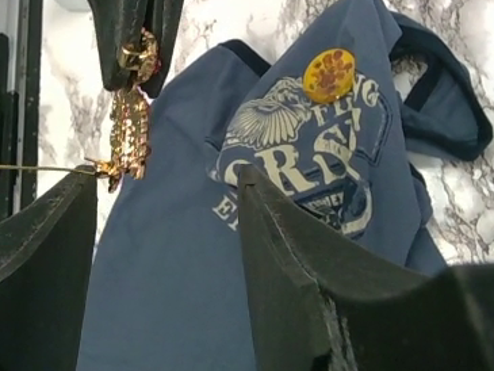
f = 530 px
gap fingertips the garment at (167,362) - 13.0 inches.
